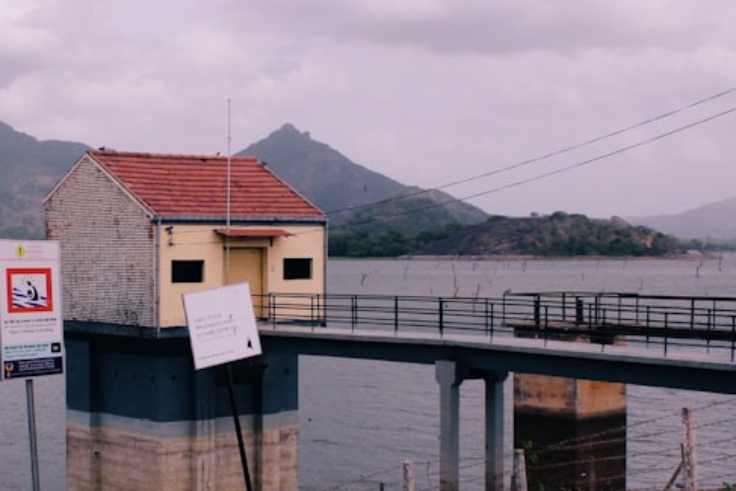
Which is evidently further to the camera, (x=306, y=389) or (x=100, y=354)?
(x=306, y=389)

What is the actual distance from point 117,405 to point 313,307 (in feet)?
21.2

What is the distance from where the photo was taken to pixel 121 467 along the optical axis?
32.9 meters

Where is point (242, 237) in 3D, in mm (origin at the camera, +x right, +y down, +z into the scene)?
(-3670, -207, 33605)

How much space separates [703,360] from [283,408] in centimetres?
1361

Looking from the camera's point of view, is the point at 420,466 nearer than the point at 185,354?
No

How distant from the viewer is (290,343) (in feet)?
110

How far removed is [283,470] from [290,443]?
2.79ft

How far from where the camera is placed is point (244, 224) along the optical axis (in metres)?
33.4

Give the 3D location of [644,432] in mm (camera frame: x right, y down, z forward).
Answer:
(12863, 8886, 57177)

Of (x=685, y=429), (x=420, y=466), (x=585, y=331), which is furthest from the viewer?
(x=420, y=466)

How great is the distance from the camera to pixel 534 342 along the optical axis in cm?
3015

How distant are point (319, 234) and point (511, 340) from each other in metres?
7.82

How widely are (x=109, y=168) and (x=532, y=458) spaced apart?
21218 millimetres

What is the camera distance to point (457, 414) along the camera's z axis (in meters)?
30.9

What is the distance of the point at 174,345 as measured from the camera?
31.7 meters

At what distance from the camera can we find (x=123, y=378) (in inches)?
1294

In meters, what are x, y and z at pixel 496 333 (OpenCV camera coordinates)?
(3.60, 2.53, 34.10)

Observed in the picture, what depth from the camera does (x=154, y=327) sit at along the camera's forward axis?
30860 mm

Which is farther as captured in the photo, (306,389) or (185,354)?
(306,389)

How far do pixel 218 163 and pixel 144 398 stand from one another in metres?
7.82

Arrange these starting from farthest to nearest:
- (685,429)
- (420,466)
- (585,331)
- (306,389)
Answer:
(306,389) > (420,466) > (585,331) > (685,429)

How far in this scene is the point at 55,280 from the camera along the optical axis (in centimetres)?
1806
